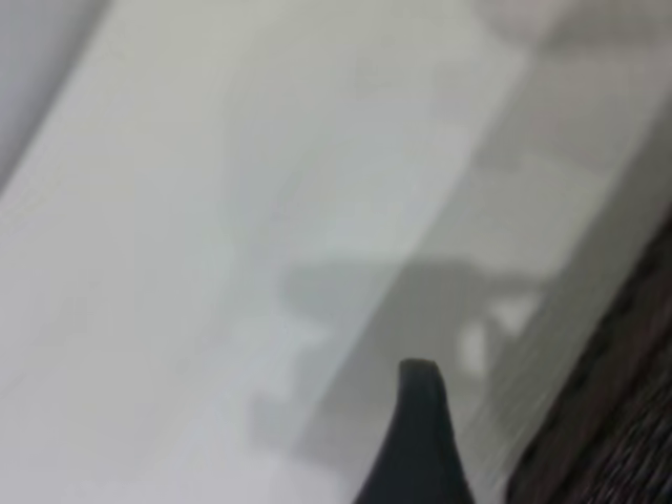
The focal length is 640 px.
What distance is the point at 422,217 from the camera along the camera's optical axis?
31.3 cm

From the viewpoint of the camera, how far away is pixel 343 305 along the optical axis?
12.58 inches

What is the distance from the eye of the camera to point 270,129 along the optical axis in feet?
1.081

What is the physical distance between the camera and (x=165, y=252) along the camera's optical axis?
328mm

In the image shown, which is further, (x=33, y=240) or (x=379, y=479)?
(x=33, y=240)

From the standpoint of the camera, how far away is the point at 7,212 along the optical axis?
0.333 metres

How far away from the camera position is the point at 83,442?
323 millimetres

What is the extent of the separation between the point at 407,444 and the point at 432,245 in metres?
0.220

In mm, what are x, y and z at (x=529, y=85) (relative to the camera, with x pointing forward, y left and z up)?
(307, -88, 83)

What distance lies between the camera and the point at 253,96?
331mm

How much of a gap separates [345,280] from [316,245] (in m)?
0.024

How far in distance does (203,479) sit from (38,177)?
174 millimetres

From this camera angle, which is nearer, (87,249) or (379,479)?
(379,479)

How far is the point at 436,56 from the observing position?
321 mm

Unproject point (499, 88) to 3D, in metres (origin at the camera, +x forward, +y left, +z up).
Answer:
(0.310, -0.075, 0.082)

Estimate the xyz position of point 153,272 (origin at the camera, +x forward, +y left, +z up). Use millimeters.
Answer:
(327, 96, -6)

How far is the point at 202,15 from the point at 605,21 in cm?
19.6

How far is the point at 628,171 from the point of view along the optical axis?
11.67 inches

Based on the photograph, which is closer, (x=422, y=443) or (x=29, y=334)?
(x=422, y=443)

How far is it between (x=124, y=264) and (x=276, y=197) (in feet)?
0.277

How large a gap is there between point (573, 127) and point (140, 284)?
0.734 feet
